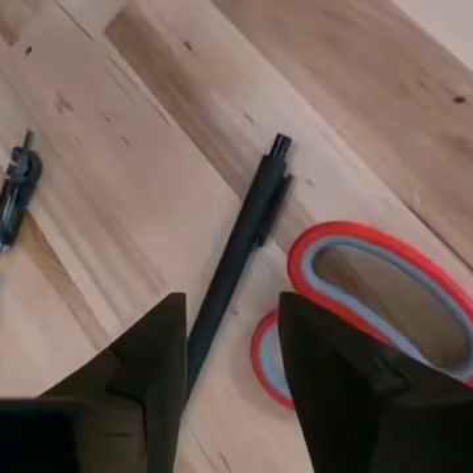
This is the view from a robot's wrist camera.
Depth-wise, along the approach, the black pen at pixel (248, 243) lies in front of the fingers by 6 centimetres.
